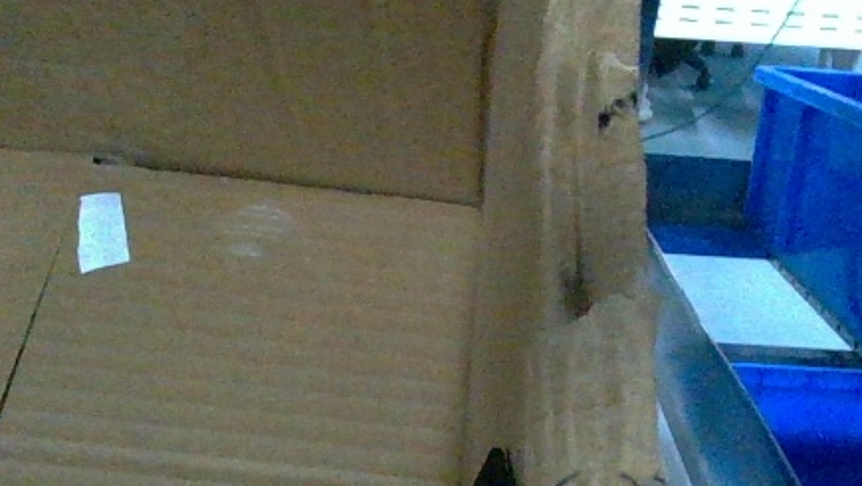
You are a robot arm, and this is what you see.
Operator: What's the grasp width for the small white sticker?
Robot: 1.6 centimeters
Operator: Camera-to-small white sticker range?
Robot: 27.9 centimeters
